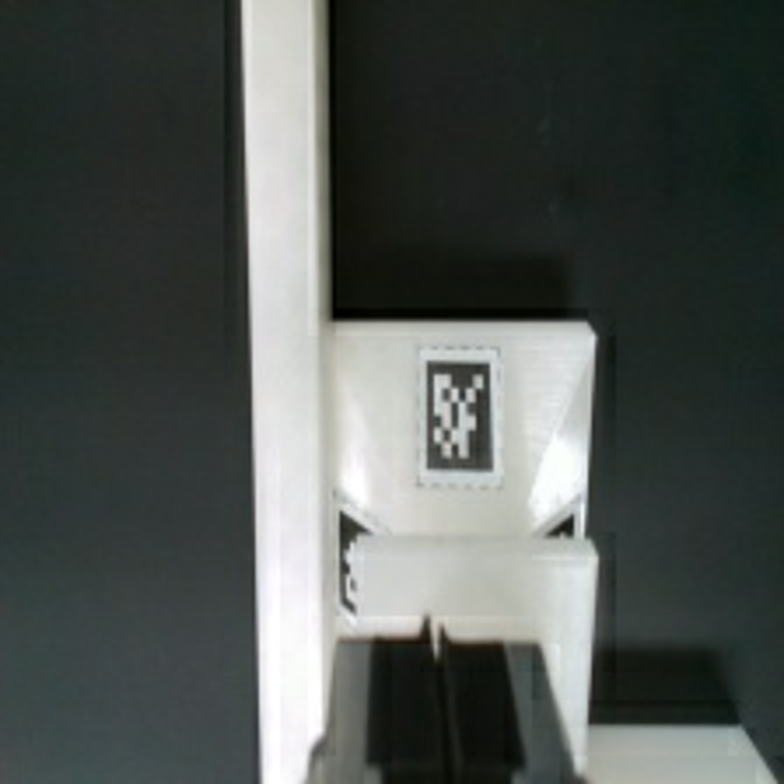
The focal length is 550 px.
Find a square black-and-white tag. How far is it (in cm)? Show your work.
Pixel: (460, 386)
Opposite edges: (421, 416), (498, 416)
Size in the image = 498 − 421 = 77 px
Actual size ≈ 2.4 cm
Depth = focal length × actual size ÷ size in the image = 550 × 2.4 ÷ 77 = 17.1 cm
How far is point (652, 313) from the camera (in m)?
0.188
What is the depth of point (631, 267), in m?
0.187
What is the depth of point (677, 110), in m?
0.181
